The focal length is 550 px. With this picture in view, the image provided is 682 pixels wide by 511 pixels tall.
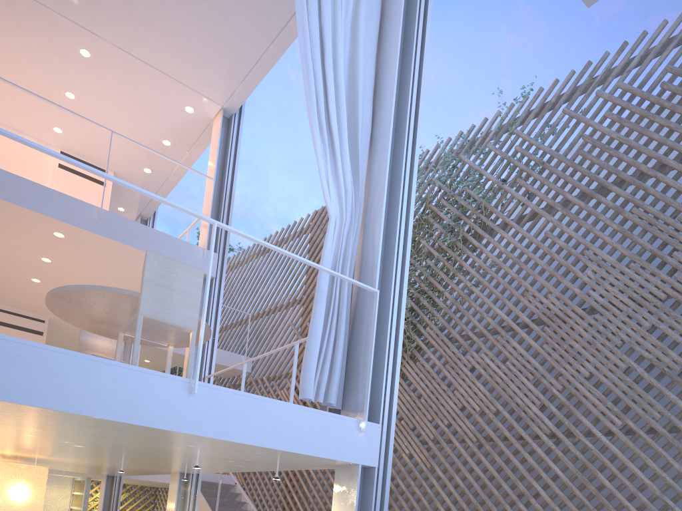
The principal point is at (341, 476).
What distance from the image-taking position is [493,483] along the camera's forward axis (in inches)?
205

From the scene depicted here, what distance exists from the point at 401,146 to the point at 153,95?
2.44 meters

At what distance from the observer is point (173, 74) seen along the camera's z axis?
3485 mm

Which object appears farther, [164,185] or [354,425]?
[164,185]

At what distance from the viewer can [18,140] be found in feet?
4.48

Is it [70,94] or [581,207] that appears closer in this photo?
[581,207]

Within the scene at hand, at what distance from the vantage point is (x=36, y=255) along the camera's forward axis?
3.60 metres

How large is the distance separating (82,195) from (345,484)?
3.91 m

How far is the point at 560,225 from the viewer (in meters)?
3.52

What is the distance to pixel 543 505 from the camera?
3.43m

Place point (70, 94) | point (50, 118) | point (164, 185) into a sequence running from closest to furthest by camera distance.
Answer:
point (70, 94)
point (50, 118)
point (164, 185)

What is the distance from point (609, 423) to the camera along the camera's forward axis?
10.3ft

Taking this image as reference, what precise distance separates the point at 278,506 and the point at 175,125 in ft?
10.5

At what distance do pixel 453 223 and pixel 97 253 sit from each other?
2521mm

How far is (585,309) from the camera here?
3.44 metres

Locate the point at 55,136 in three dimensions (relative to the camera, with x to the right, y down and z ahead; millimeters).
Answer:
(-2183, -2600, 4192)

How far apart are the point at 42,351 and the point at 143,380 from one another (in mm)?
258

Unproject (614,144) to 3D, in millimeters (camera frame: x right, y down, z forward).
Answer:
(2320, -2816, 4649)

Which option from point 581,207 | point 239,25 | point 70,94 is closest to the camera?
point 239,25

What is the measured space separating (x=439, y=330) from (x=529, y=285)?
74 cm

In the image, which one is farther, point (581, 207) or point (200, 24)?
point (581, 207)

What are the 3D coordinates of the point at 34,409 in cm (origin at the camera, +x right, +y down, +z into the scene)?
(-81, -17, 145)

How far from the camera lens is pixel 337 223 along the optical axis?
213cm
